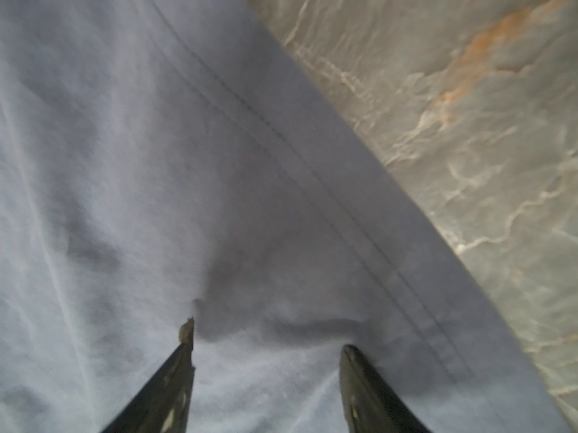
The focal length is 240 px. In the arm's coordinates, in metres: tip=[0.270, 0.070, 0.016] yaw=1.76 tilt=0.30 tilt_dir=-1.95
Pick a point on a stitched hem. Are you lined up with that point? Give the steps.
Stitched hem: at (368, 209)
Where the gripper would land: (272, 338)
Offset right in the picture ≈ 0.031 m
Offset up in the picture ≈ 0.055 m
Picture right, in the arm's axes = (cos(yaw), sin(yaw)) = (cos(1.76), sin(1.76)) = (-0.188, 0.982)
Picture up, in the arm's axes = (-sin(yaw), cos(yaw)) = (-0.982, -0.188)
Move = offset right × picture right + offset up × picture up = 0.031 × (-0.188, 0.982) + 0.055 × (-0.982, -0.188) = (-0.060, 0.020) m
Target = tip + move = (0.270, 0.070) + (-0.060, 0.020) = (0.210, 0.090) m
Distance to move = √((-0.060)² + 0.020²) = 0.063 m
Lined up (within 0.02 m)? 0.063 ≥ 0.02, so no
